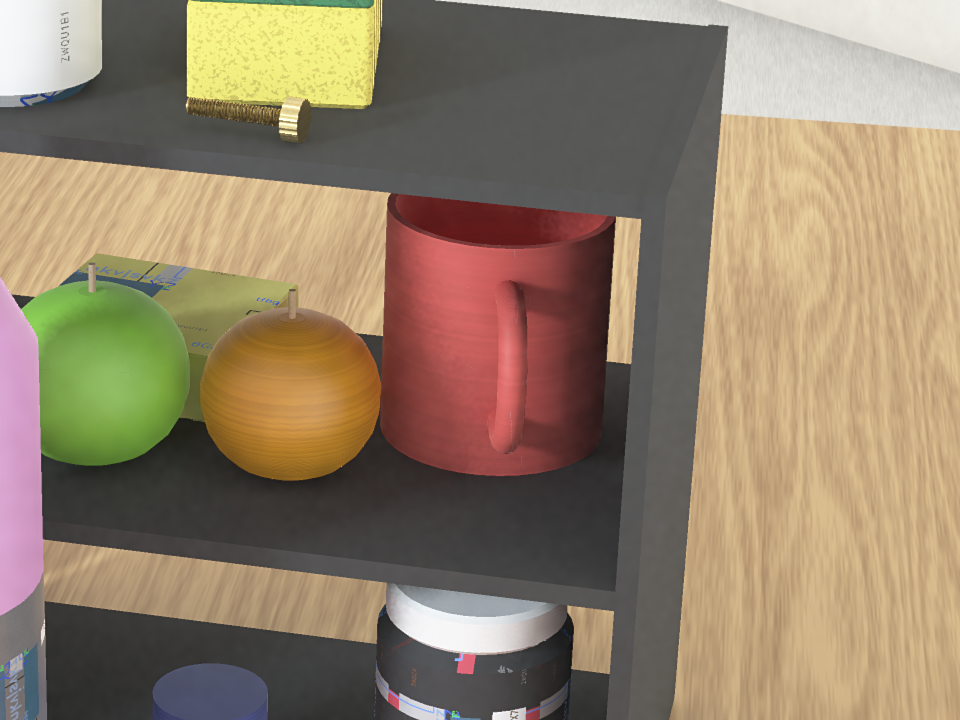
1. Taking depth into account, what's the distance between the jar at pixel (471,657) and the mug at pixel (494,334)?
about 0.113 m
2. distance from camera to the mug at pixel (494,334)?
about 0.986 m
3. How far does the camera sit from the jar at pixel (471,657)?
about 0.992 m
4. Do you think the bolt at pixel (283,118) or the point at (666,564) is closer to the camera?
the bolt at pixel (283,118)
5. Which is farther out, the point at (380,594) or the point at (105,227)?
the point at (105,227)
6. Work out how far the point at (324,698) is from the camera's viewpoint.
about 1.132 m
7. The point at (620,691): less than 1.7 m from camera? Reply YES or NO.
YES
